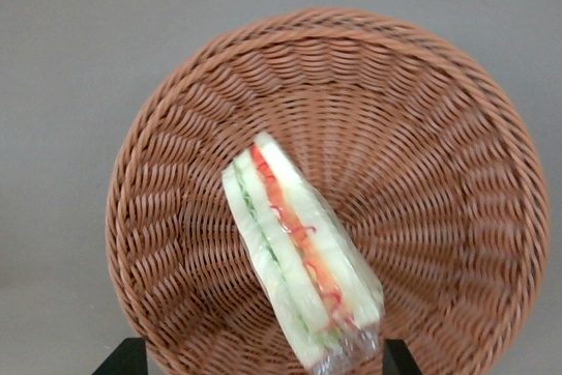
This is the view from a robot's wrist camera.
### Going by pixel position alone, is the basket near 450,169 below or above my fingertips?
above

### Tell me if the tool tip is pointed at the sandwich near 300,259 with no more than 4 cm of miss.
yes

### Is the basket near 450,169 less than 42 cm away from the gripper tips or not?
yes

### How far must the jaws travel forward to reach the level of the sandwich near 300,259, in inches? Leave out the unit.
2.4

